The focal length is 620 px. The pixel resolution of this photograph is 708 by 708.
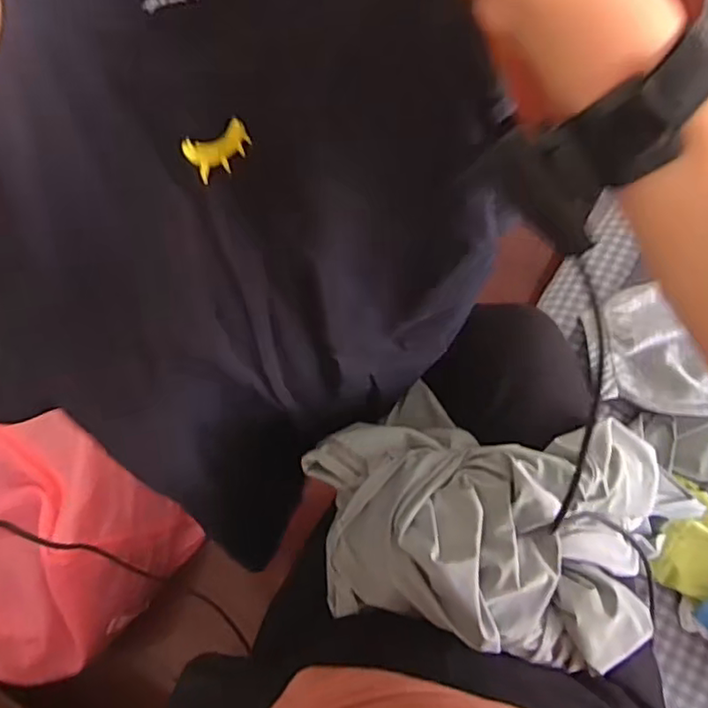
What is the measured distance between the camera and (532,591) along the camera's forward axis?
1.456 feet

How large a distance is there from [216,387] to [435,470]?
0.639ft

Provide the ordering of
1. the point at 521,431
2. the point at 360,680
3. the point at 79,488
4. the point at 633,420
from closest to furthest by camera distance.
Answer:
the point at 360,680, the point at 521,431, the point at 633,420, the point at 79,488

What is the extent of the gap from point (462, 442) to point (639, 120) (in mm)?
376

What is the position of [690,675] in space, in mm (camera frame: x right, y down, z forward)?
(332, 318, 609)

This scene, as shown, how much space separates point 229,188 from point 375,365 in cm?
21.1

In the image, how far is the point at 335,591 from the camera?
52.2 centimetres

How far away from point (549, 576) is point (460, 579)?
7.1 centimetres

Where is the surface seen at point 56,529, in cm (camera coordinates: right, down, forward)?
(-37.6, 22.1, 77.8)

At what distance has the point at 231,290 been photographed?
47.0 cm

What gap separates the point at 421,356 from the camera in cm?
56.7

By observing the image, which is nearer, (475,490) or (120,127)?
(120,127)

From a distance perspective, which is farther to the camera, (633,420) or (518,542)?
(633,420)

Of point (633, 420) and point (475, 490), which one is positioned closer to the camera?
point (475, 490)

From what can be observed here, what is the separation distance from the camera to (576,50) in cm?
24.0

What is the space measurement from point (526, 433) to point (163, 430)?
0.328m

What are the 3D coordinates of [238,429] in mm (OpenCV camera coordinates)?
(-106, 69, 565)

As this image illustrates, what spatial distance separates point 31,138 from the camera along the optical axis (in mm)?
278

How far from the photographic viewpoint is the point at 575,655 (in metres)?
0.450

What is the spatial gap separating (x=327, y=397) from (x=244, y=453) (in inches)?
3.92

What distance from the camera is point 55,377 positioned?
0.392 metres

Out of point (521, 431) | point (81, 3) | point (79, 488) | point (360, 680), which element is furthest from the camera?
point (79, 488)

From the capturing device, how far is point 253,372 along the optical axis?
1.738 ft
